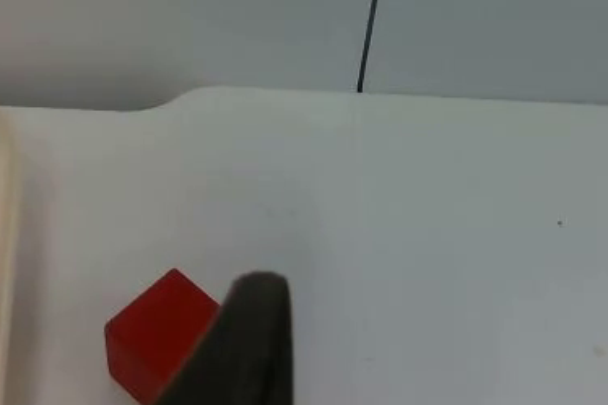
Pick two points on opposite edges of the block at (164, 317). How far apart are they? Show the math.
Physical size ≈ 6.5 cm
Edges: (115, 381), (192, 282)
Apparent size = √((192 - 115)² + (381 - 282)²) = 125 px
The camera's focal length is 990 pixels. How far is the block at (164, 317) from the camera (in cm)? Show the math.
Distance = focal length · physical size / apparent size = 990 · 6.5 / 125 = 51.5 cm
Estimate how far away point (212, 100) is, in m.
0.695
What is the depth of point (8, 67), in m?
0.681
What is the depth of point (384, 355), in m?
0.562
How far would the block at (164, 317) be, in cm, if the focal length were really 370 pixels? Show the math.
Distance = focal length · physical size / apparent size = 370 · 6.5 / 125 = 19.2 cm
